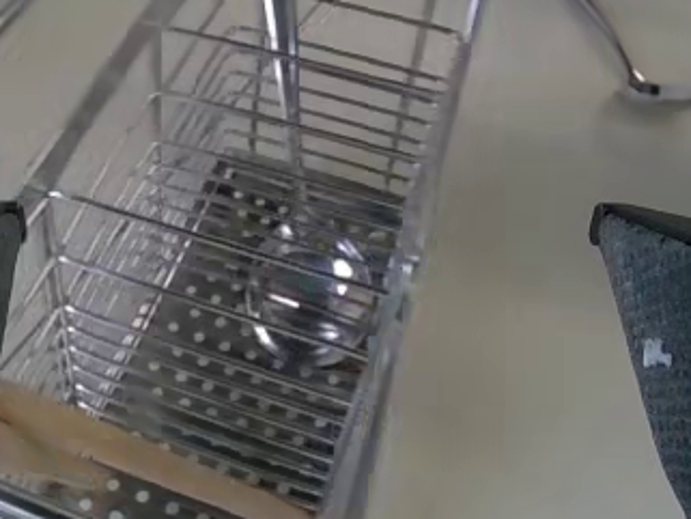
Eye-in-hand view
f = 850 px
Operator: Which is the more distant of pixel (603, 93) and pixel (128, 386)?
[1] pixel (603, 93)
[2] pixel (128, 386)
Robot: 1
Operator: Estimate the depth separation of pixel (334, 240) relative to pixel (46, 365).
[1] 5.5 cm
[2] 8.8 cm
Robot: 1
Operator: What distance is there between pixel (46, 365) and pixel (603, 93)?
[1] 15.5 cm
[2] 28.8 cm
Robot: 2
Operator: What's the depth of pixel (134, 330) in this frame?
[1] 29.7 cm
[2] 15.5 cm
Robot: 1
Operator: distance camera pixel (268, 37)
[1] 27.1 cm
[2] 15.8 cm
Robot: 1
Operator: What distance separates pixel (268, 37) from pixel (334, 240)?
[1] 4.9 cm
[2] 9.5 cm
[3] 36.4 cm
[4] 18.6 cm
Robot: 2
